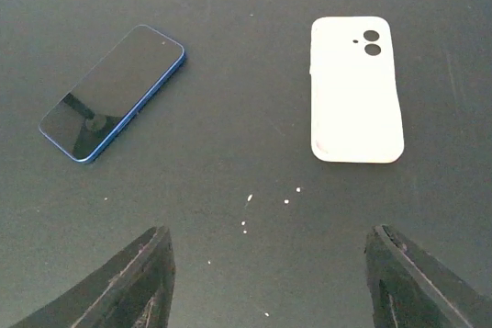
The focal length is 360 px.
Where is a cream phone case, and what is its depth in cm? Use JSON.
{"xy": [356, 122], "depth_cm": 31.3}
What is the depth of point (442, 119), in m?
0.31
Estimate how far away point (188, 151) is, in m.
0.32
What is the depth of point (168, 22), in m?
0.39
